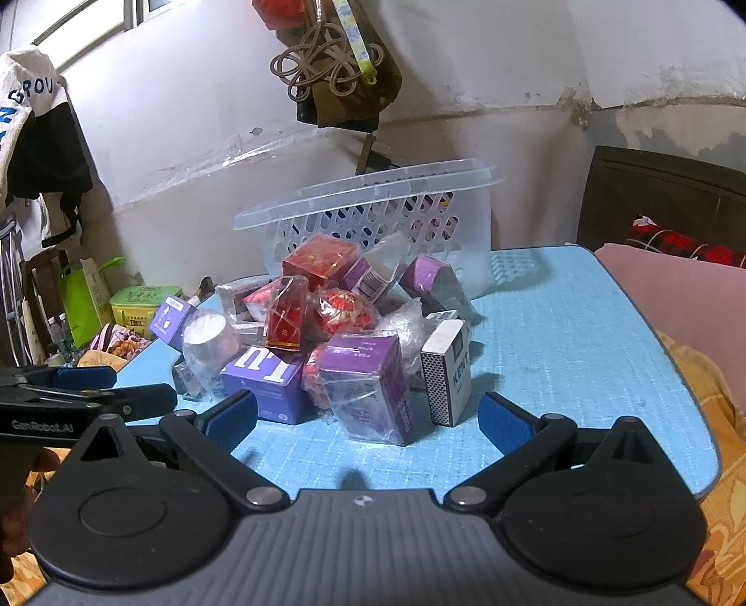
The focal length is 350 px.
Report the depth value at the Kent matchbox seen at <445, 371>. A rough figure will do. Use a full sentence.
Answer: From where the picture was taken, the Kent matchbox seen at <445, 371> is about 18 centimetres away.
Before I go further, how long is the Kent matchbox seen at <445, 371>? A rough figure will do. Use a full sentence.
Answer: Tip to tip, the Kent matchbox seen at <445, 371> measures about 6 centimetres.
